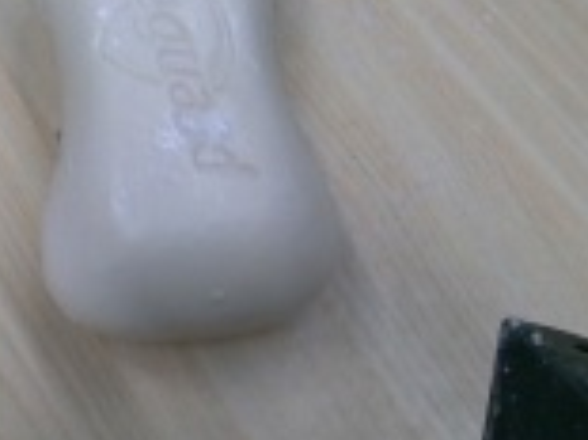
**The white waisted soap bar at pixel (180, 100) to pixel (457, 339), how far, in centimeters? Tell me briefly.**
Between the white waisted soap bar at pixel (180, 100) and pixel (457, 339), the distance is 7.2 cm.

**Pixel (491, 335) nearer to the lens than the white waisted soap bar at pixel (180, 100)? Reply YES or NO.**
NO

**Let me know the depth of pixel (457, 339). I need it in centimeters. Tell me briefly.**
Relative to the camera, pixel (457, 339) sits at a depth of 16.7 cm.

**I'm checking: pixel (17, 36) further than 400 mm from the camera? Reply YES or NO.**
NO

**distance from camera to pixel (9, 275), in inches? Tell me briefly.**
Looking through the camera, pixel (9, 275) is about 6.0 in away.

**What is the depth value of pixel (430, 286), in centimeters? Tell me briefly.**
The estimated depth of pixel (430, 286) from the camera is 17.0 cm.

